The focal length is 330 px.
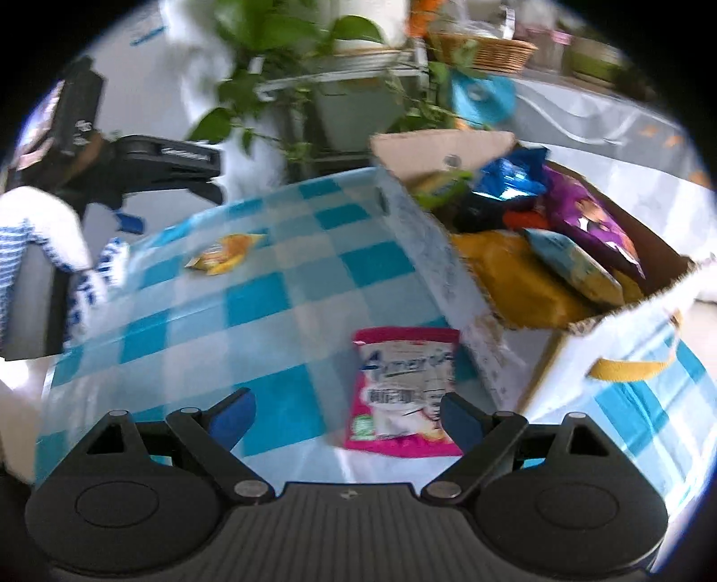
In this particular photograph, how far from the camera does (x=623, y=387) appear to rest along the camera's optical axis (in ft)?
0.568

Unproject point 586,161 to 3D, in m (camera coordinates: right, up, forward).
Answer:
(0.394, 0.241, 0.411)

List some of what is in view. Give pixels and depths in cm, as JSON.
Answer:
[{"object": "cardboard box", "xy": [430, 251], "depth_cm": 22.9}]

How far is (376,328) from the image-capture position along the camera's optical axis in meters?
0.222

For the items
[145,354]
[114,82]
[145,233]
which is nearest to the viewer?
[145,354]

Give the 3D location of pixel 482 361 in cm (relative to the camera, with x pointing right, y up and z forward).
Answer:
(7.9, -3.2, 18.5)

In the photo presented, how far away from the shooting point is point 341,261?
0.996 ft

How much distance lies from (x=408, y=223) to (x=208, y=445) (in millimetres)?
232

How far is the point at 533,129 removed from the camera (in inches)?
15.92

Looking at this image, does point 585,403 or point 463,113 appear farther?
point 463,113

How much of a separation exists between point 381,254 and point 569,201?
0.562 ft

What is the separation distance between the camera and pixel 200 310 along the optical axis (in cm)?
27.8

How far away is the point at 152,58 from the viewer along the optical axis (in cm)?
28.7

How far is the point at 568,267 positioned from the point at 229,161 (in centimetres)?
48.0

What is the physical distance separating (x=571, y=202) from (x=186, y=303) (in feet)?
1.090

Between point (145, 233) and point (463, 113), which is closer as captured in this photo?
point (463, 113)

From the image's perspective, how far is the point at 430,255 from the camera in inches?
9.09

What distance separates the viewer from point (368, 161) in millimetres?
650
